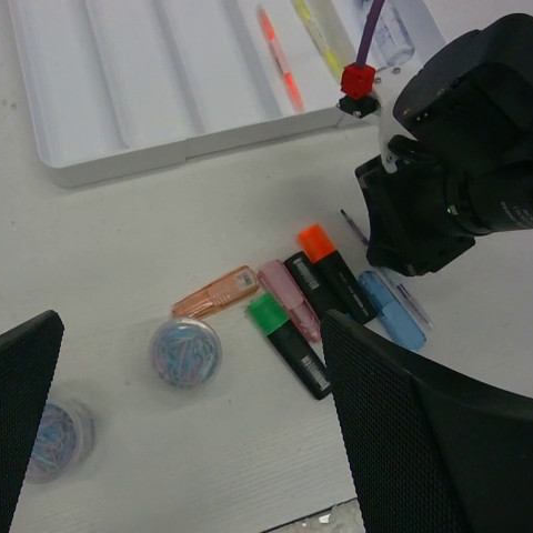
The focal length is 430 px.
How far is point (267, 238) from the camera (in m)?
0.43
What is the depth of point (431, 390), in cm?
8.2
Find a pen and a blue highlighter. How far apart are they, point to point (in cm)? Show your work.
Pen: pixel (399, 285), depth ≈ 42.0 cm
Blue highlighter: pixel (406, 333), depth ≈ 39.8 cm
Difference across the image ≈ 4.3 cm
Depth difference = 42.0 - 39.8 = 2.2 cm
Total distance = √(difference across the image² + depth difference²) = √(4.3² + 2.2²) = 4.8 cm
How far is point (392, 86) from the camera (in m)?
0.30
